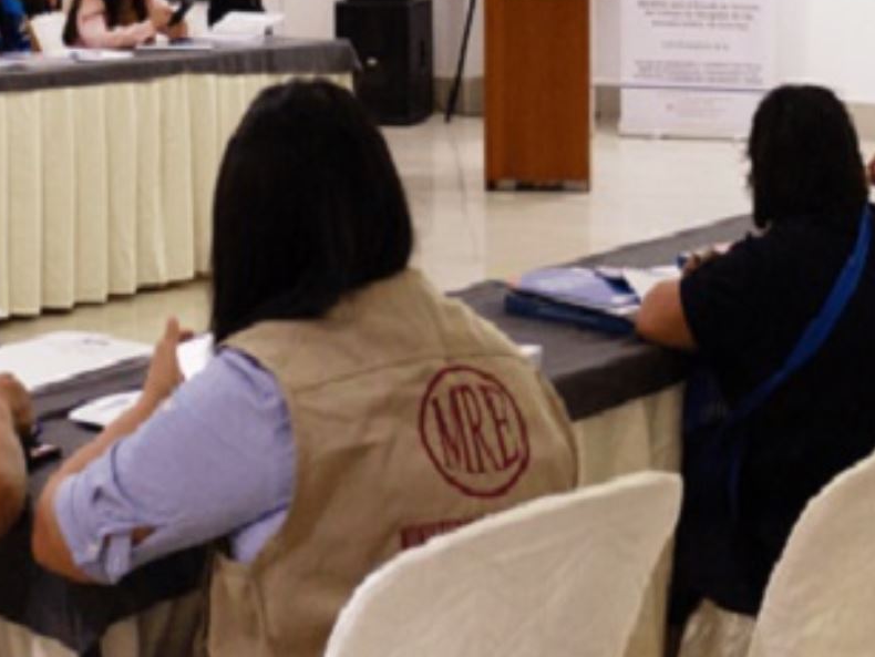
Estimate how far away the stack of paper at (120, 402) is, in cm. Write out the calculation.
Opposite edges: (75, 424), (212, 340)
Real size ≈ 18.0 cm
Size in the image = sqrt((212 - 75)^2 + (424 - 340)^2) = 161 px
Focal length ≈ 2100 px
Depth = focal length * real size / size in the image = 2100 * 18.0 / 161 = 234.8 cm
